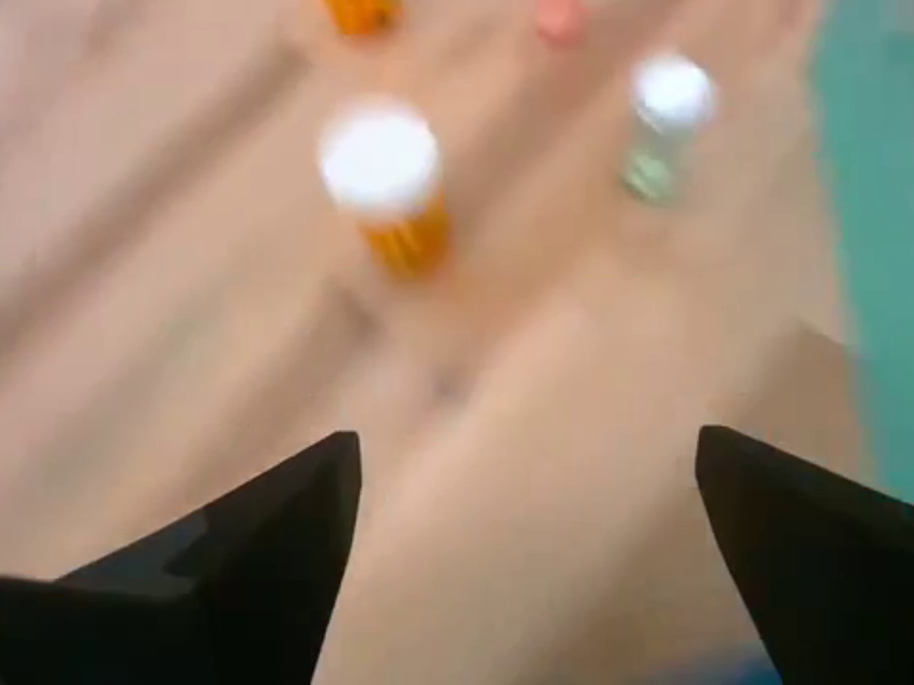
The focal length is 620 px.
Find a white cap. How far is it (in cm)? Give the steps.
Pixel: (379, 155)
Opposite edges: (320, 159), (438, 159)
Apparent size = 438 − 320 = 118 px
Real size ≈ 4.4 cm
Depth = focal length × real size ÷ apparent size = 620 × 4.4 ÷ 118 = 23.1 cm
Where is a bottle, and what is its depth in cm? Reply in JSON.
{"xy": [673, 84], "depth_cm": 23.0}
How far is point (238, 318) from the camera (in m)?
0.29
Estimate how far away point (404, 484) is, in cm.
26.2
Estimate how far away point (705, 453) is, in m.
0.10
